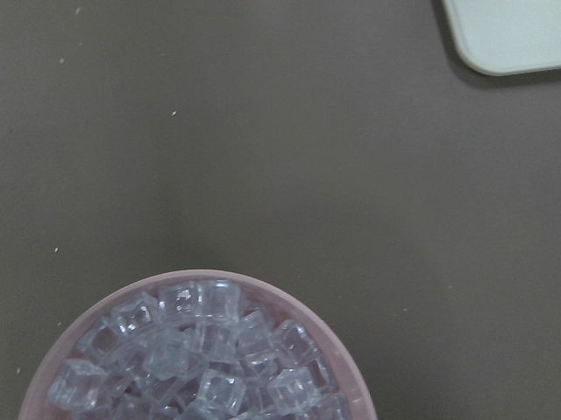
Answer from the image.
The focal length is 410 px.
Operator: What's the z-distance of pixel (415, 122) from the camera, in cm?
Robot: Close to 35.8 cm.
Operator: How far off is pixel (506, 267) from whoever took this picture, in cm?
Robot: Maybe 33.2 cm.
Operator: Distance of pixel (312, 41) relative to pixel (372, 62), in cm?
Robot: I'd say 5.8 cm.
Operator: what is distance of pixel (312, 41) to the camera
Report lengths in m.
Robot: 0.375 m or so.
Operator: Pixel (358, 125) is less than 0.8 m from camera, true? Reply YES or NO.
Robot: YES.
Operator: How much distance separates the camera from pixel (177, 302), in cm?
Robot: About 24.6 cm from the camera.
